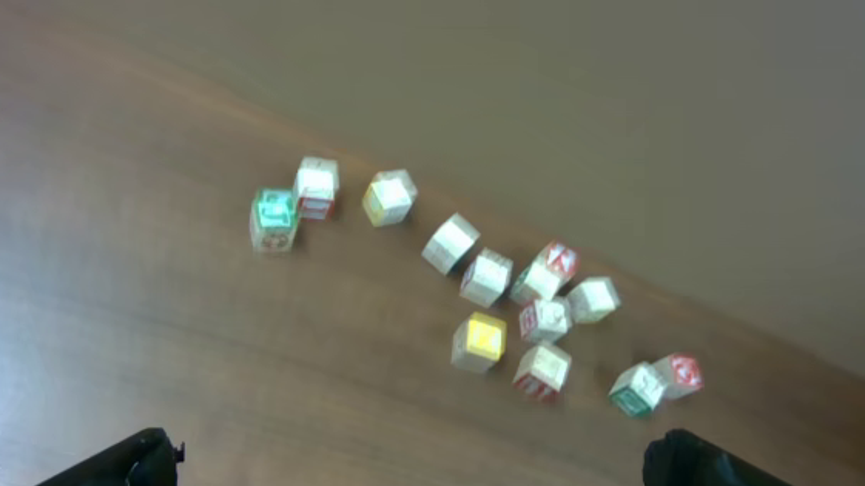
Do you know how wide the baseball cube at pixel 480,334 is? Tell me briefly.

Looks like 3.9 centimetres.

